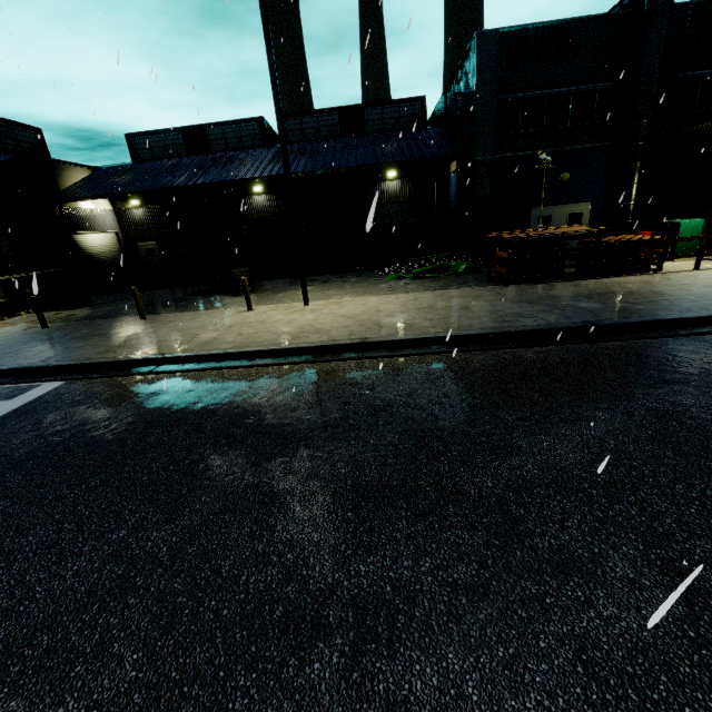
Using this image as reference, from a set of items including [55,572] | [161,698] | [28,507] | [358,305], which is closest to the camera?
[161,698]

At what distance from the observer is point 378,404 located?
5941 mm

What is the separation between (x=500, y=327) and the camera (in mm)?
8211

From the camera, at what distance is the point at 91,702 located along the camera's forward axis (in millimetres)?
2414

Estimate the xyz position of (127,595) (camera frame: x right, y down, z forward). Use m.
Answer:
(-2.01, 2.10, 3.12)

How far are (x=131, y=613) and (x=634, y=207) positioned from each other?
2274cm

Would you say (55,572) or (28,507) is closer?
(55,572)

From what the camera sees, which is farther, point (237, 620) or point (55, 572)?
point (55, 572)

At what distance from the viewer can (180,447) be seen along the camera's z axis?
17.3ft

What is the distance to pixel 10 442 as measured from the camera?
19.4 feet

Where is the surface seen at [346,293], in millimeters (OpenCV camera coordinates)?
(-400, -2661, 15070)

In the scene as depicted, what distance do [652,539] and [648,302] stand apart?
8222 mm

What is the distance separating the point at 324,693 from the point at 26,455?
5.84m

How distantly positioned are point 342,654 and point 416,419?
10.6ft

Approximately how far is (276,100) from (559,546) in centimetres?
1245

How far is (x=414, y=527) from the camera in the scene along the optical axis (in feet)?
11.5

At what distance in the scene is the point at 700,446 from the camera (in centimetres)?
422

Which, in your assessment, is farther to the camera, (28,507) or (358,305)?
(358,305)

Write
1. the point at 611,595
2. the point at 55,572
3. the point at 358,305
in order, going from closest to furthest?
the point at 611,595, the point at 55,572, the point at 358,305

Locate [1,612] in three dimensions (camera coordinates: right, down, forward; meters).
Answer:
(-3.08, 2.23, 3.09)

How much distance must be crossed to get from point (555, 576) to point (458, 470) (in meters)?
1.46

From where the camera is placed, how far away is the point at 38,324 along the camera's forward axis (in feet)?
49.5

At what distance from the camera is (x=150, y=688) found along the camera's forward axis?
2.46 metres
